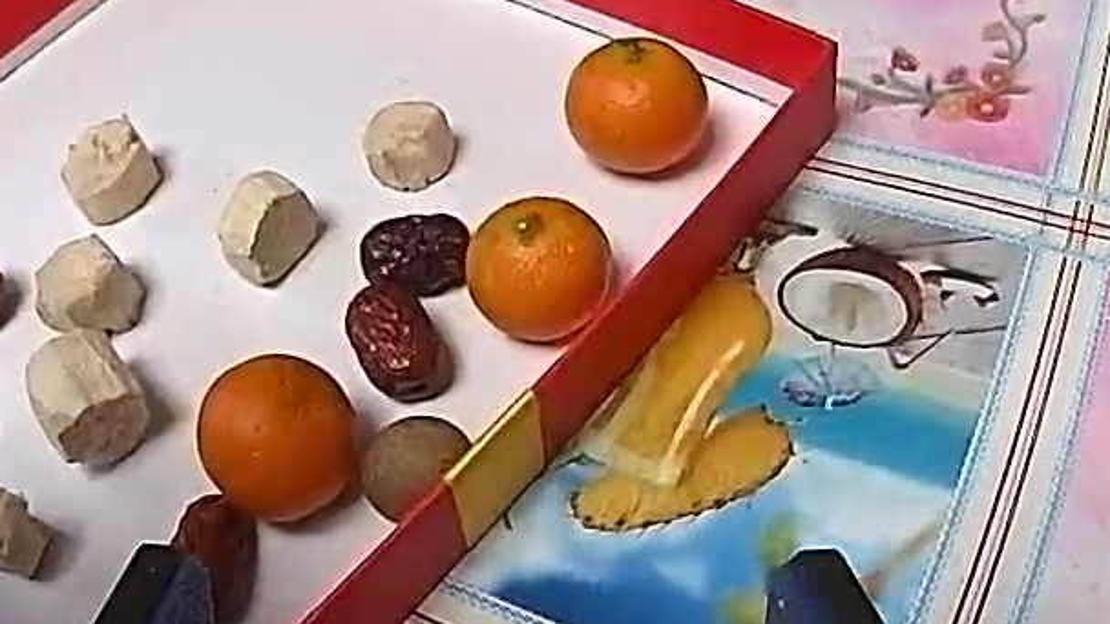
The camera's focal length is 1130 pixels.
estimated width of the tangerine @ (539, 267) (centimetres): 3.1
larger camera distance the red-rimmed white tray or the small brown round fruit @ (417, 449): red-rimmed white tray
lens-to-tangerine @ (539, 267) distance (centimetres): 24.0
